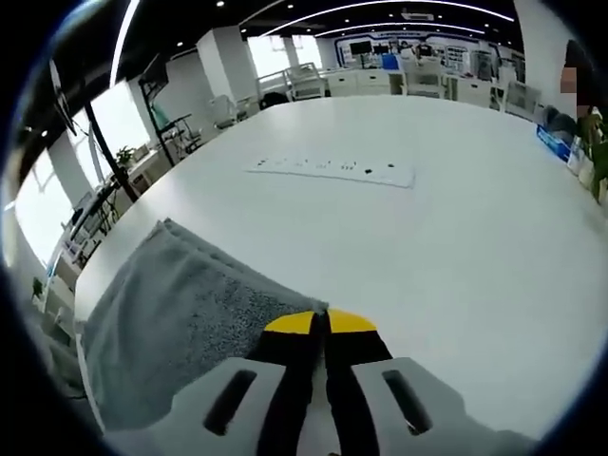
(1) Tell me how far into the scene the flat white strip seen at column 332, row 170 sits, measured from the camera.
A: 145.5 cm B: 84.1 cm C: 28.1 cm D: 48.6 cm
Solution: C
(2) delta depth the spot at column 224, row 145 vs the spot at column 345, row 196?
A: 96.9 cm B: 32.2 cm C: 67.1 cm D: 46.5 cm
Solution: B
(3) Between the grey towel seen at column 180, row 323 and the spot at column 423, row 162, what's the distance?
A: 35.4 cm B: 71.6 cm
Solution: A
